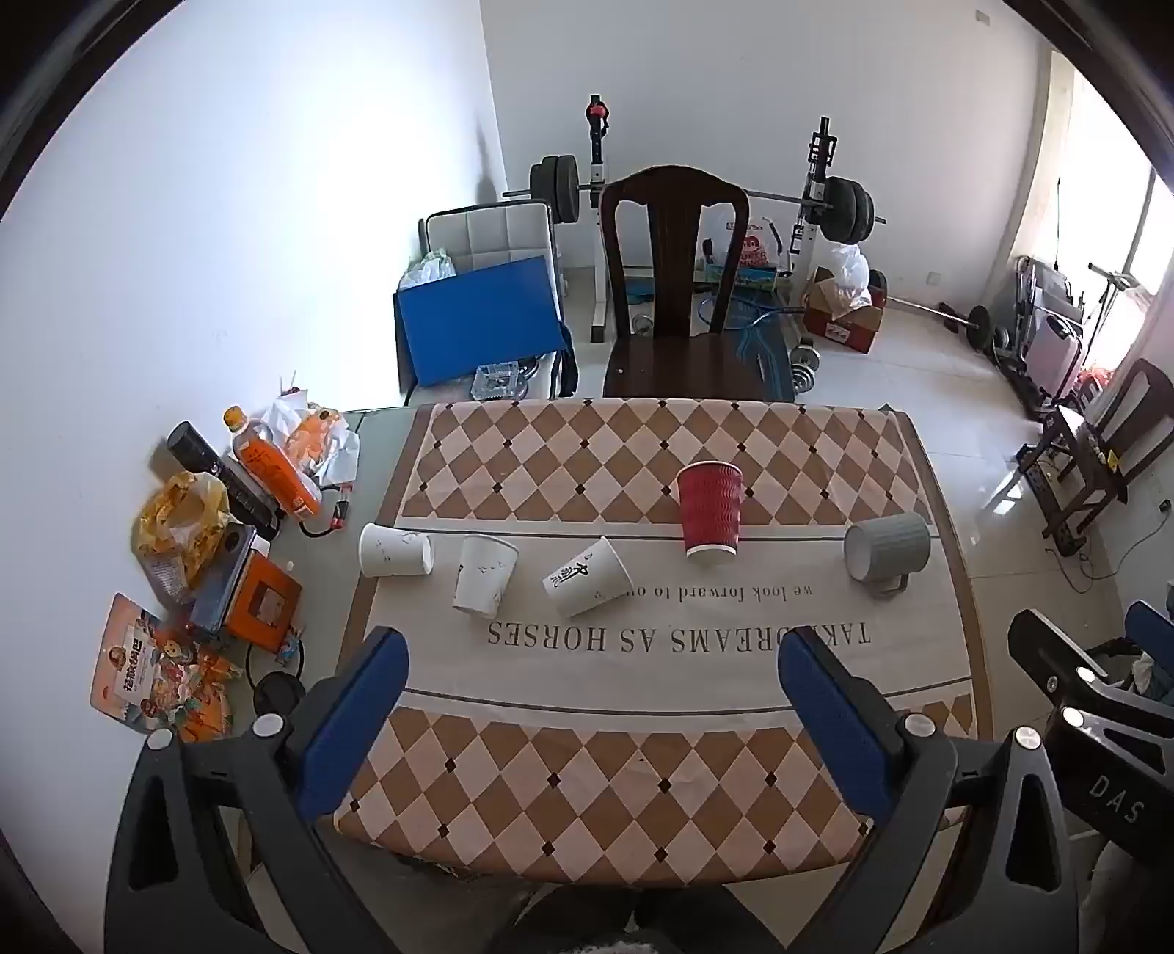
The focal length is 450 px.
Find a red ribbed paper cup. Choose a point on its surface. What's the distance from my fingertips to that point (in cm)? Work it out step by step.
Where the fingertips would meet: pixel (588, 612), depth ≈ 13.1 cm
Red ribbed paper cup: pixel (709, 512), depth ≈ 53.3 cm
Ahead = object depth − fingertip depth = 53.3 − 13.1 = 40.2 cm
Right of the fingertips ≈ 14.6 cm
Down from the fingertips ≈ -1.4 cm
Distance = √(ahead² + right² + down²) = √(40.2² + 14.6² + (-1.4)²) = 42.8 cm
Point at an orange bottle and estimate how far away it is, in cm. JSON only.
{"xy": [272, 463], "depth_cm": 53.6}
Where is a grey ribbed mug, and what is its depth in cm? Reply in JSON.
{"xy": [886, 547], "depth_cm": 47.7}
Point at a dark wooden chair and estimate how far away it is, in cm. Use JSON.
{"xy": [679, 294], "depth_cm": 126.1}
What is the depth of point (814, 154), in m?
1.386
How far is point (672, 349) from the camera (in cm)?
136.1
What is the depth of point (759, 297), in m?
1.871
